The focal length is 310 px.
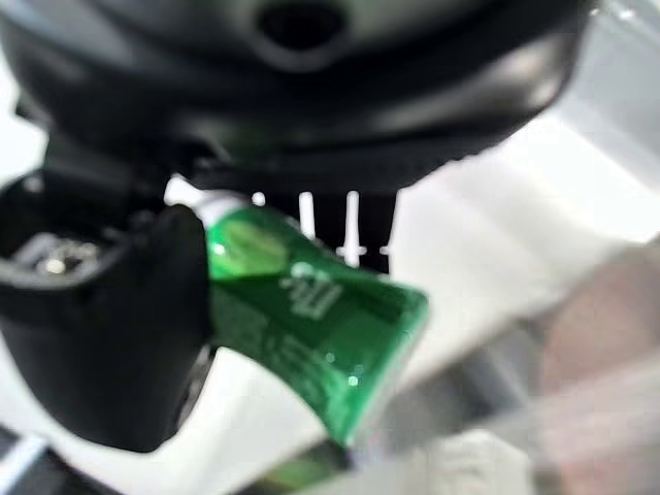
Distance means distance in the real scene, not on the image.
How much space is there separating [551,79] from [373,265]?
0.11 m

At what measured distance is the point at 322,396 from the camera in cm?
9.1

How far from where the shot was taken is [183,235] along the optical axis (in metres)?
0.07

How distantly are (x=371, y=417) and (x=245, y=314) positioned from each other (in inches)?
1.94

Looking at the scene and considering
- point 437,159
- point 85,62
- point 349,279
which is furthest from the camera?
point 349,279

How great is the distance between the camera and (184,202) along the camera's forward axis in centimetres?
6.7

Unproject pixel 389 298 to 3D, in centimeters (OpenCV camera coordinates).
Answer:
(1.7, 1.1, 8.8)

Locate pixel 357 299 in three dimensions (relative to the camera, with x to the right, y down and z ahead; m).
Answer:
(0.008, 0.012, 0.089)

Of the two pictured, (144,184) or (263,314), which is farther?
(263,314)

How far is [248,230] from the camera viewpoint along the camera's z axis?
10.0 centimetres

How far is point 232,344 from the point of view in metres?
0.10

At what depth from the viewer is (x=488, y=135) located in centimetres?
6.1

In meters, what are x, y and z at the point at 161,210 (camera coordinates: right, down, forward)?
(-0.034, -0.010, 0.064)

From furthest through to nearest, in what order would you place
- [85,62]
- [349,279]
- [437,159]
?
[349,279] > [437,159] > [85,62]

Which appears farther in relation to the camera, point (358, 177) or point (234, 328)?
point (234, 328)

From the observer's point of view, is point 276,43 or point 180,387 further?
point 180,387

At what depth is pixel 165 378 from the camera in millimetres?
73

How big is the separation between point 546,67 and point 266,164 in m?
0.05

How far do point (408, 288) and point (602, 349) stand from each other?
16.0 cm

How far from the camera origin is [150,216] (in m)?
0.06

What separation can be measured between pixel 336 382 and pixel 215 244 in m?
0.06

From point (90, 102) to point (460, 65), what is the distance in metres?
0.06

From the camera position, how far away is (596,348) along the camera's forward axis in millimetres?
175
